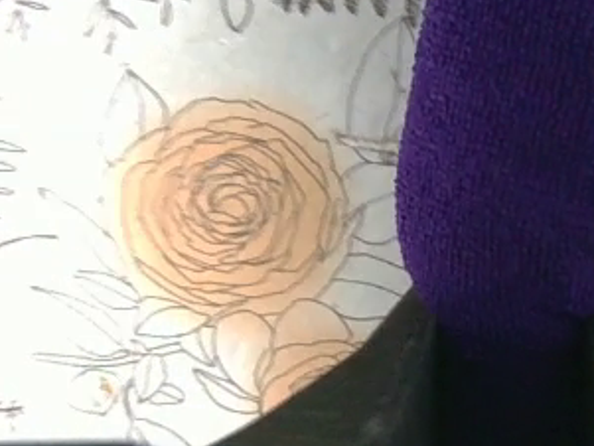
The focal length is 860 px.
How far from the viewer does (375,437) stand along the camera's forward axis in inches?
3.26

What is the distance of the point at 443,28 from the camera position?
0.123 m

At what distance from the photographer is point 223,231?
0.521 feet

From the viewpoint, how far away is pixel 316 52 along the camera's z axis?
0.150 m

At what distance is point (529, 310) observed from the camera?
0.408 feet

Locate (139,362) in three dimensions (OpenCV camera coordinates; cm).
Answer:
(-2.7, 2.5, 16.6)

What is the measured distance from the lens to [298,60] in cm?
15.0

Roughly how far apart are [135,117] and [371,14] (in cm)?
4.3

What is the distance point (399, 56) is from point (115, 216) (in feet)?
0.183

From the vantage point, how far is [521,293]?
0.124 metres

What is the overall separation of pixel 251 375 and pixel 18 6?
74mm

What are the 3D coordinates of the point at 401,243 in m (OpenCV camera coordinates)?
(0.016, 0.003, 0.132)

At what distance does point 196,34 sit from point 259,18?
11mm

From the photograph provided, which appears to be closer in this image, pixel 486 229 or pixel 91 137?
pixel 486 229

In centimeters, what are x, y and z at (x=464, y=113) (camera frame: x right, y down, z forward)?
(2.4, -1.6, 12.3)

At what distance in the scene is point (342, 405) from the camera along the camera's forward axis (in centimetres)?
9.2

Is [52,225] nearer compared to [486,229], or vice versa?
[486,229]

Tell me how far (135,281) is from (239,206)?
0.073 feet

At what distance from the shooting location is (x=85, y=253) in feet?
0.526

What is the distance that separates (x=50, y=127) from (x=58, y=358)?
0.041 m

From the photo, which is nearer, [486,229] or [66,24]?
[486,229]
